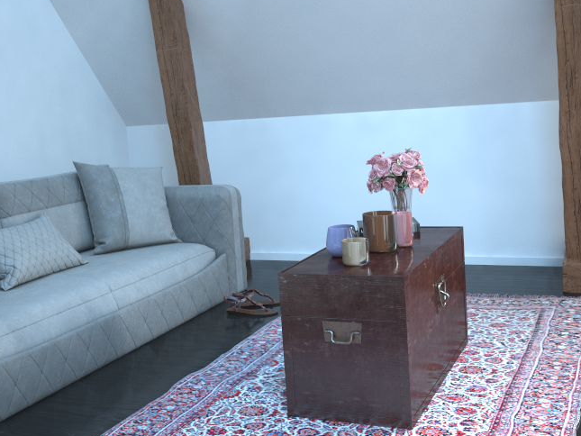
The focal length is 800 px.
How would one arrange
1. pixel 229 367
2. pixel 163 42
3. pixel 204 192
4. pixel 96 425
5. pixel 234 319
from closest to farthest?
pixel 96 425, pixel 229 367, pixel 234 319, pixel 204 192, pixel 163 42

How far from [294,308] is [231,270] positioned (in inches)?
69.9

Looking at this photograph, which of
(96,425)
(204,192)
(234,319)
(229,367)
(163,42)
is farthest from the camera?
(163,42)

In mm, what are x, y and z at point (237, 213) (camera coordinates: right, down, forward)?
(-295, -28, 4424)

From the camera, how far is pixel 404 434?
8.19 feet

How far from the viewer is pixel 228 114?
17.4ft

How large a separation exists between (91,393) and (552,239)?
2.83 m

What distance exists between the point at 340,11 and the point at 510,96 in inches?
43.0

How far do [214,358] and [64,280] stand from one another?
29.3 inches

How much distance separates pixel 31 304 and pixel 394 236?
1425 millimetres

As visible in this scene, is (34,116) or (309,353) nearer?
(309,353)

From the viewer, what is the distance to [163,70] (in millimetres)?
4677

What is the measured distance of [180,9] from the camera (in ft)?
15.1

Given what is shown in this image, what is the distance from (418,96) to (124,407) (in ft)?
8.88

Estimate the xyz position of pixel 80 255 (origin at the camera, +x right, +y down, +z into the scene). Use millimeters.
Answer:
(-998, 177, 3781)

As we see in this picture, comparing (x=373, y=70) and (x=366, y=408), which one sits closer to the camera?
(x=366, y=408)

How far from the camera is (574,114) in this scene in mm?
3894

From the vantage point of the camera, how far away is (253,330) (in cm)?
374

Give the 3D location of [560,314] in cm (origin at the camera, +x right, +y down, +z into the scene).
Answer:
(121, 43, 363)

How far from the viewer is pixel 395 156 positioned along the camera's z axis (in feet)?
10.2

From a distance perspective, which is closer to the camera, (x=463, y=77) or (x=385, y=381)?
(x=385, y=381)

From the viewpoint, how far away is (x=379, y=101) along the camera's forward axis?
15.9 feet

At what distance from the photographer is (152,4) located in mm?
4566
